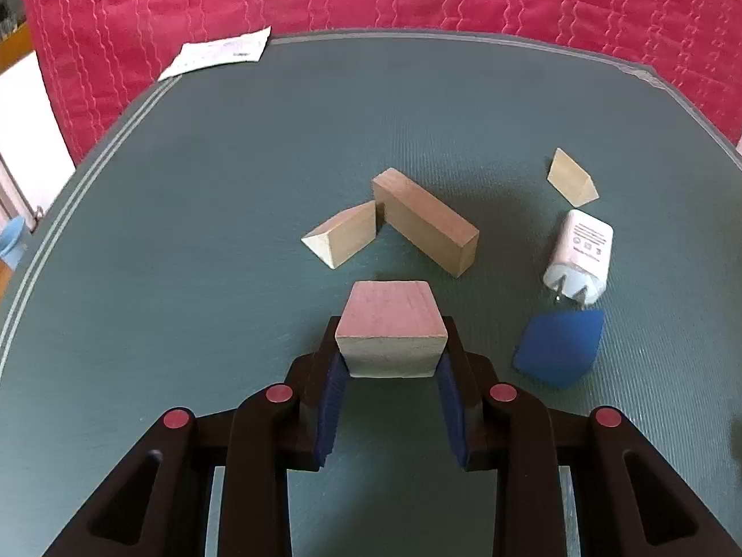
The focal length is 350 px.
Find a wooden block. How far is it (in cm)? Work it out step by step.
Pixel: (391, 327)
Opposite edges: (336, 329), (446, 329)
Span in pixels = 446 - 336 = 110 px
True span ≈ 3.2 cm
Distance = focal length * true span / span in pixels = 350 * 3.2 / 110 = 10.2 cm
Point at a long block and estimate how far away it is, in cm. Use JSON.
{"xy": [427, 228], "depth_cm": 16.3}
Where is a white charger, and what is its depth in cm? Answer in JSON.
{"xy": [579, 254], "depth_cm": 15.4}
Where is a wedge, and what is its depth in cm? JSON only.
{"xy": [343, 234], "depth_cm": 16.3}
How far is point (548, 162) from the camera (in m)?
0.237
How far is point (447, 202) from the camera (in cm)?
20.7
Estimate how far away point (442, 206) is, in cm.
16.3
